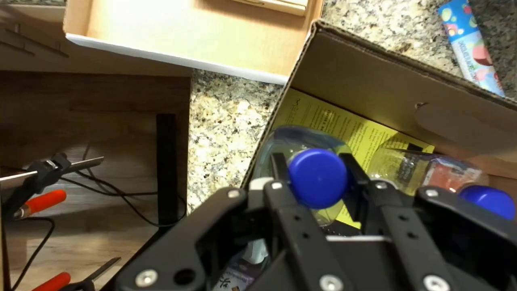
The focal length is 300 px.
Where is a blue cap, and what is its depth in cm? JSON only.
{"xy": [318, 173], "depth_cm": 14.9}
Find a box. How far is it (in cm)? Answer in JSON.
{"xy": [227, 36], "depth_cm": 42.9}
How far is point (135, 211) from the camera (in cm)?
130.5
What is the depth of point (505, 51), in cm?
42.7
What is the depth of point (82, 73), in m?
1.277
